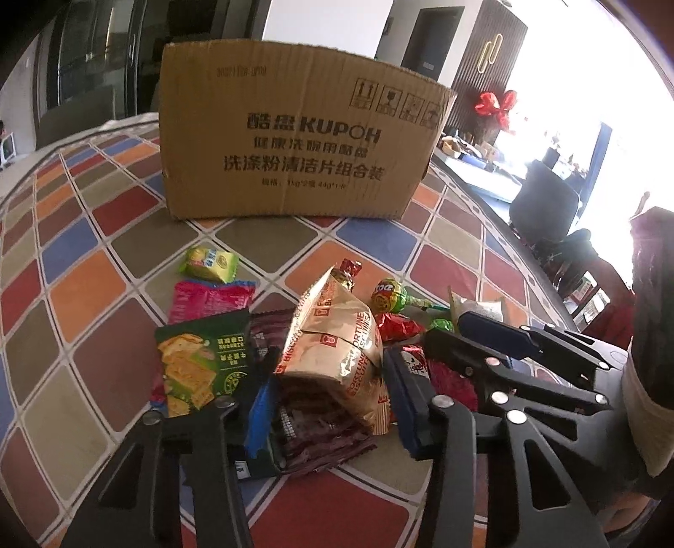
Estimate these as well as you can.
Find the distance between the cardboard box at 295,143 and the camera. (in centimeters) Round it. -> roughly 17 centimeters
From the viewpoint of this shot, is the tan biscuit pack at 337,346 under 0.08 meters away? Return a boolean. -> false
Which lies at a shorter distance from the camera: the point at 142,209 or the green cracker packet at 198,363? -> the green cracker packet at 198,363
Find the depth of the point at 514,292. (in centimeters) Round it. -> roughly 25 centimeters
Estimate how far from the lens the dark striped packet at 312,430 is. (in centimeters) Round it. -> roughly 11 centimeters
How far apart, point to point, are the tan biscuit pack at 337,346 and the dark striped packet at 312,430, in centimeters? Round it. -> roughly 5 centimeters
